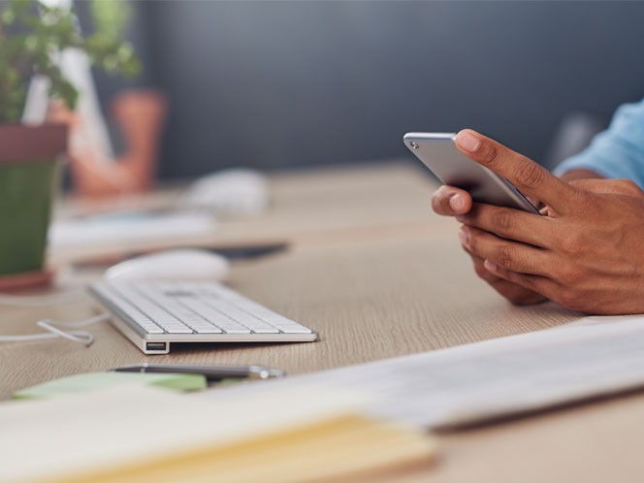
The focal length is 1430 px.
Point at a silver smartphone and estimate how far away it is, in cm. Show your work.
Pixel: (465, 171)
Opposite edges: (404, 135), (538, 212)
Apparent size = sqrt((538 - 404)^2 + (212 - 135)^2) = 155 px
Actual size ≈ 10.8 cm
Distance = focal length * actual size / apparent size = 1430 * 10.8 / 155 = 99.6 cm
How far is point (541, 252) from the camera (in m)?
0.999
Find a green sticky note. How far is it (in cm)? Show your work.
Pixel: (111, 382)
Opposite edges: (14, 394), (204, 378)
Apparent size = sqrt((204 - 14)^2 + (394 - 378)^2) = 191 px
Actual size ≈ 11.5 cm
Distance = focal length * actual size / apparent size = 1430 * 11.5 / 191 = 86.1 cm
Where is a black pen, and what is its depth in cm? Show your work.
Pixel: (209, 370)
Opposite edges: (112, 369), (284, 374)
Apparent size = sqrt((284 - 112)^2 + (374 - 369)^2) = 172 px
Actual size ≈ 10.6 cm
Distance = focal length * actual size / apparent size = 1430 * 10.6 / 172 = 88.1 cm
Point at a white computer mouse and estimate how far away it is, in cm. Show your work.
Pixel: (173, 267)
Opposite edges: (106, 270), (228, 264)
Apparent size = sqrt((228 - 106)^2 + (270 - 264)^2) = 122 px
Actual size ≈ 11.2 cm
Distance = focal length * actual size / apparent size = 1430 * 11.2 / 122 = 131.3 cm
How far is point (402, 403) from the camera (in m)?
0.789
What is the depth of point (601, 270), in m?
0.983
